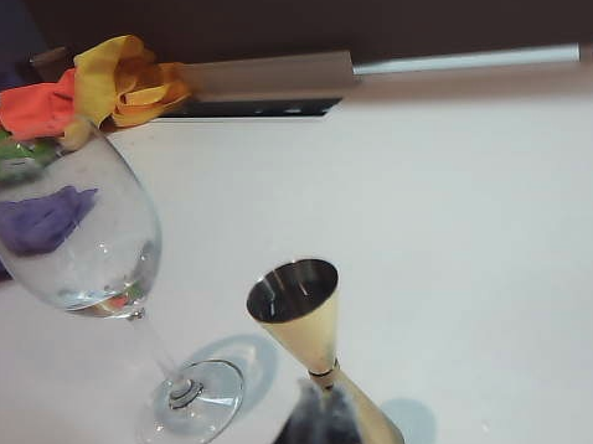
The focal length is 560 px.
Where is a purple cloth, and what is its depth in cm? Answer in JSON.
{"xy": [34, 225], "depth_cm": 27.1}
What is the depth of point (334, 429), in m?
0.305
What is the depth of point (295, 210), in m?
0.568
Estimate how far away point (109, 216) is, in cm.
29.3
